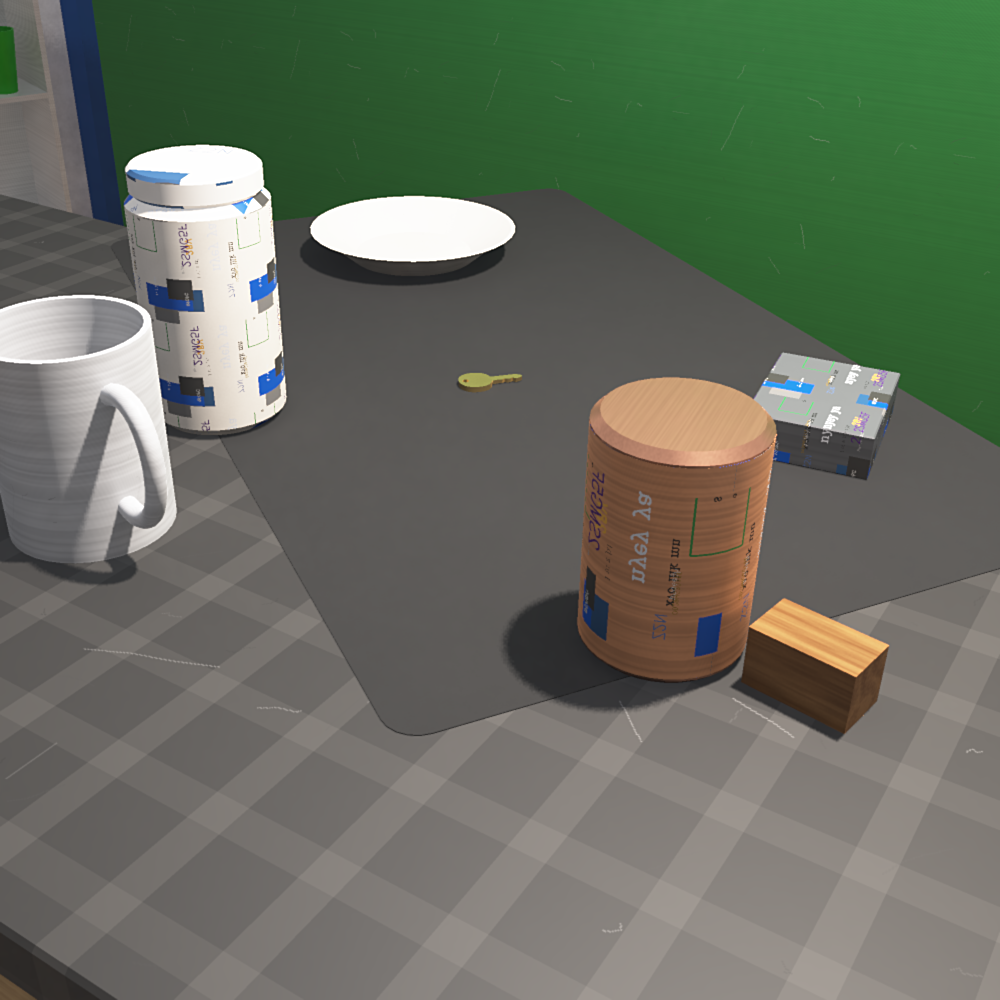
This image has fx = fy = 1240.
> What is the Euclidean distance between the can at (672, 526) and the jar at (208, 285)? (Unit: inches)
12 inches
> Tell me the distance from the viewpoint to the key at (484, 381). (Unit: inches)
30 inches
> Give the depth of the jar at (208, 285) relative to the camera. (Unit: inches)
26 inches
> How far is the mug at (82, 430) from where the picture was taken? (Unit: inches)
22 inches
> I'm wondering how far the mug at (82, 430) is from the key at (484, 381). (Unit: inches)
11 inches
> nearer the camera? the spot at pixel (734, 413) or the spot at pixel (203, 267)
The spot at pixel (734, 413)
> What's the camera depth reading for the can at (672, 526)? (Unit: inches)
19 inches
> How far away from the viewer does the spot at pixel (580, 987) sit? (Unit: inches)
15 inches
